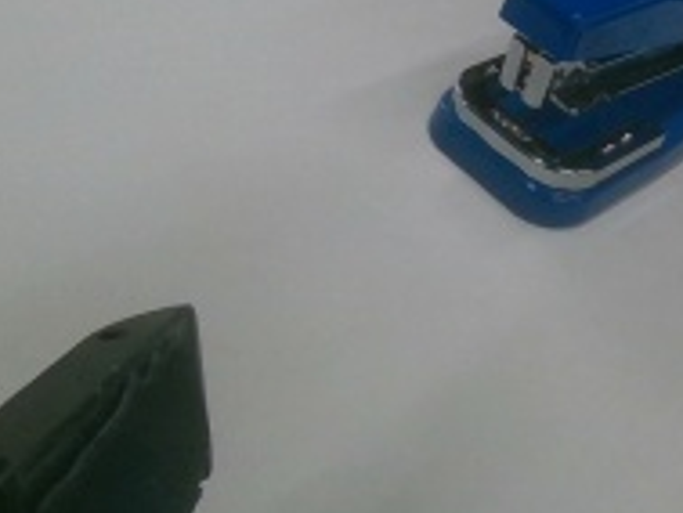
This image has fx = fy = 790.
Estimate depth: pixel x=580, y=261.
Approximately 20.8 centimeters.
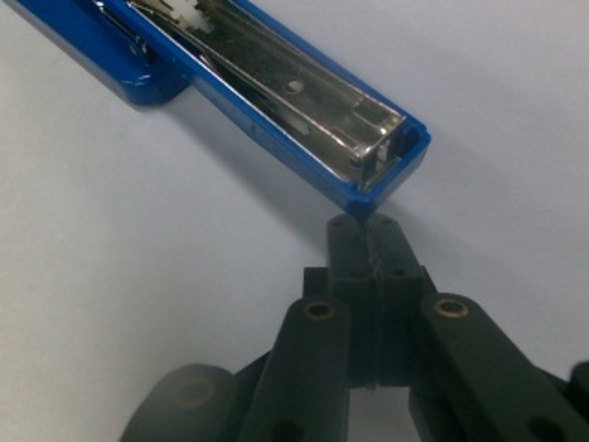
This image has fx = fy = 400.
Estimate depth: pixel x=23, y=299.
Approximately 11.8 centimeters.
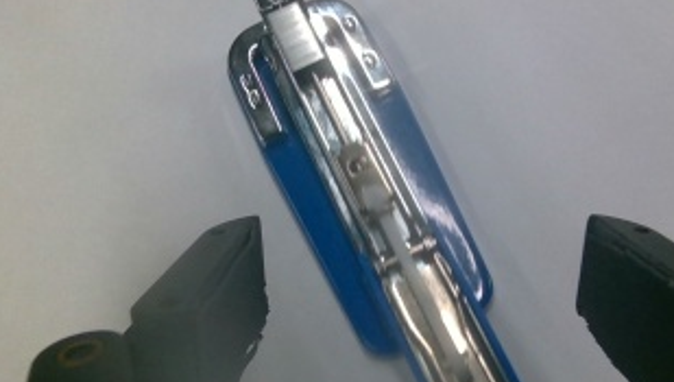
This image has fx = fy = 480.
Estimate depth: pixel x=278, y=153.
Approximately 17.1 centimeters.
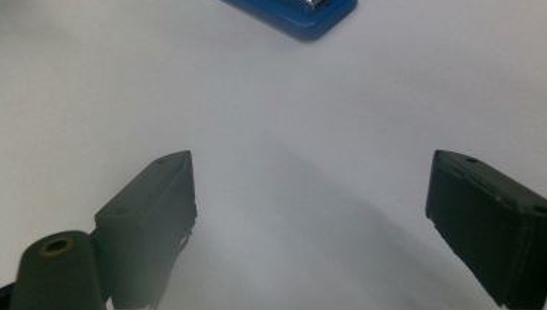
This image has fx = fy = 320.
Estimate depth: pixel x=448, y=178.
Approximately 8.3 centimeters.
